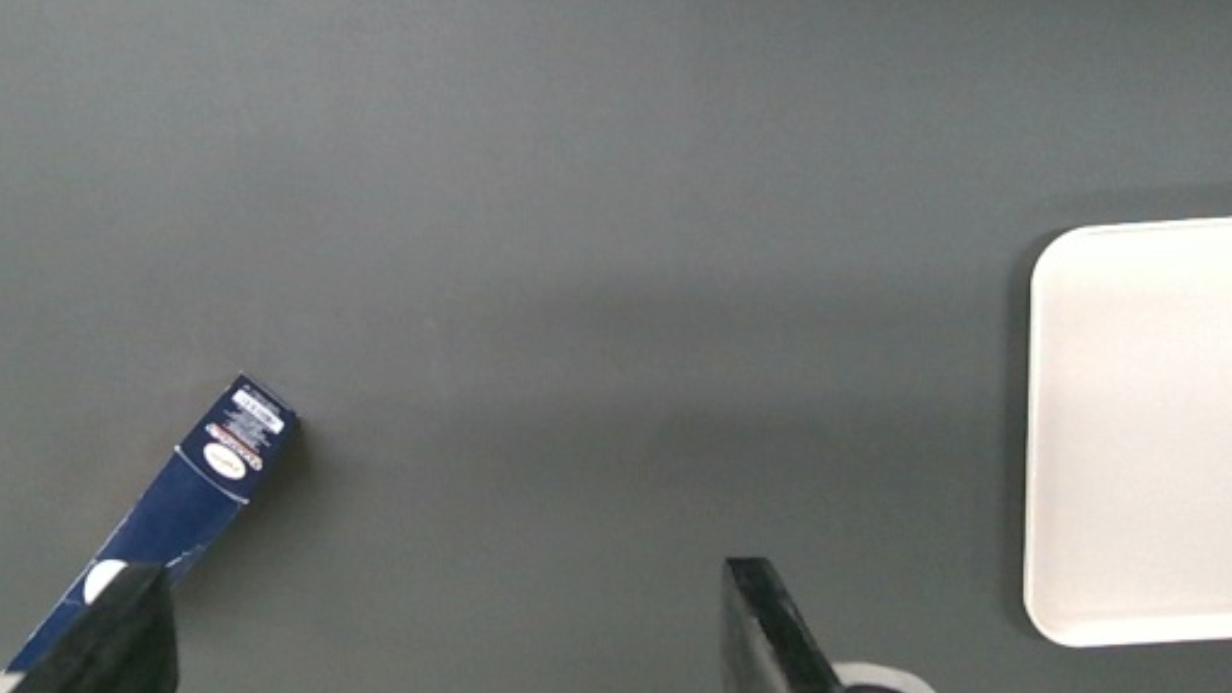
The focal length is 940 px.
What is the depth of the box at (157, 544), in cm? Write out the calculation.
Real span ≈ 4.2 cm
Opposite edges: (125, 519), (188, 568)
Apparent span = √((188 − 125)² + (568 − 519)²) = 80 px
Distance from the camera = focal length × real span / apparent span = 940 × 4.2 / 80 = 49.4 cm
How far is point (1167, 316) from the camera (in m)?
0.557
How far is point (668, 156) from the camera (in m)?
0.540
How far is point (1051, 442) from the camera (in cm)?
57.0
